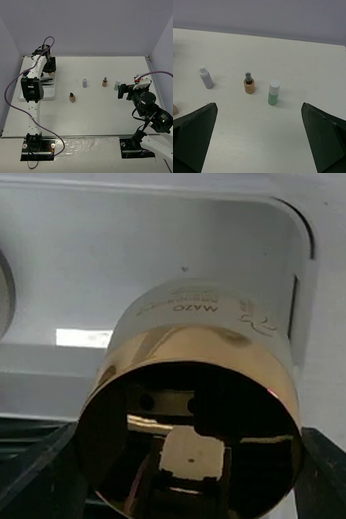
(1) distance camera the shiny gold round compact @ [191, 449]
Solution: 5.5 in
(2) Checking: how far is the spot at pixel [341, 193] from my camera right now?
Solution: 7.4 in
(3) Distance between the shiny gold round compact @ [191, 449] and the spot at pixel [17, 229] please
Solution: 4.2 in
(4) What distance separates the spot at pixel [42, 350] from the camera?
Solution: 8.5 in
